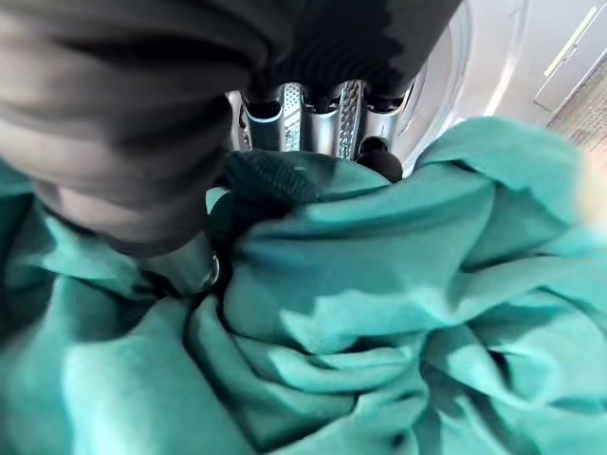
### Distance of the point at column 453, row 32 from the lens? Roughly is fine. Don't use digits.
Thirty-two centimetres.

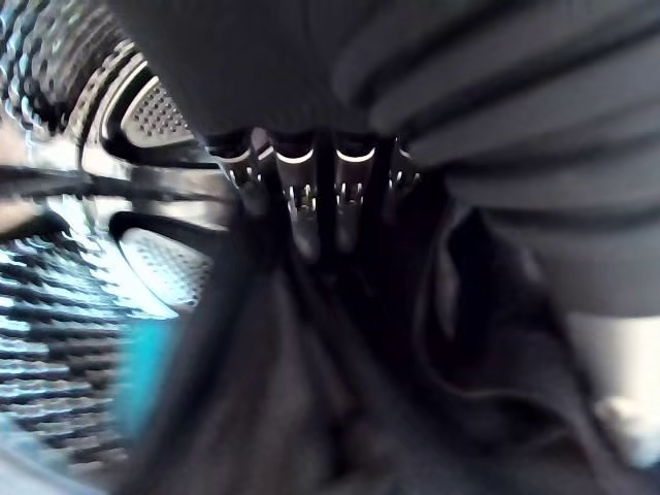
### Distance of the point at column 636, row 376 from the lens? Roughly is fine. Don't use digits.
Seven centimetres.

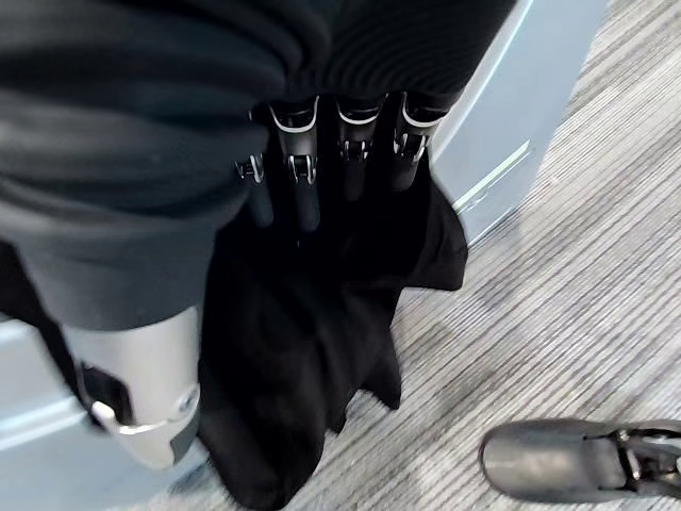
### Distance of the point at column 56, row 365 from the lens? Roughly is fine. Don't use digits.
Twelve centimetres.

